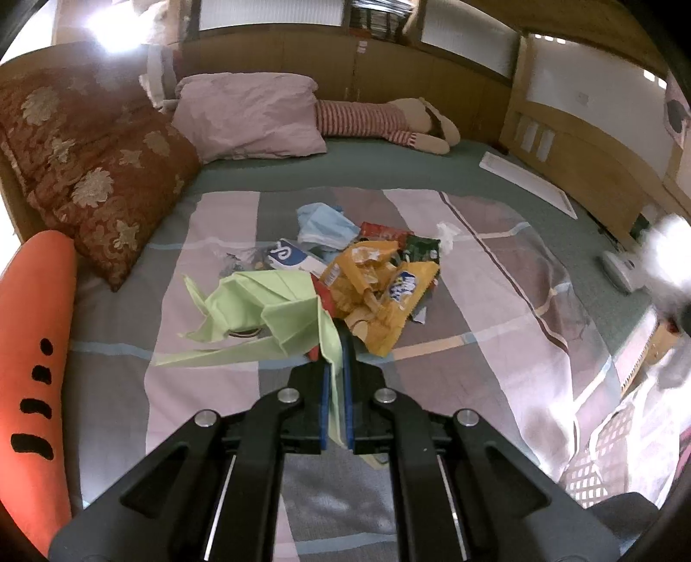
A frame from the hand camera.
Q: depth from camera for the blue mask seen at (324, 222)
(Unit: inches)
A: 13.4 in
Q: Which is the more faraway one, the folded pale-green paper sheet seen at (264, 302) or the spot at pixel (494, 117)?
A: the spot at pixel (494, 117)
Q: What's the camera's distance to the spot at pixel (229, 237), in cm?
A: 40.9 cm
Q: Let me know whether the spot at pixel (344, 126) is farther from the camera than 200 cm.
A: no
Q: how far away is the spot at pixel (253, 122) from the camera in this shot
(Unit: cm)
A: 64.9 cm
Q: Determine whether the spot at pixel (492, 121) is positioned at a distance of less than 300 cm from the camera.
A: yes
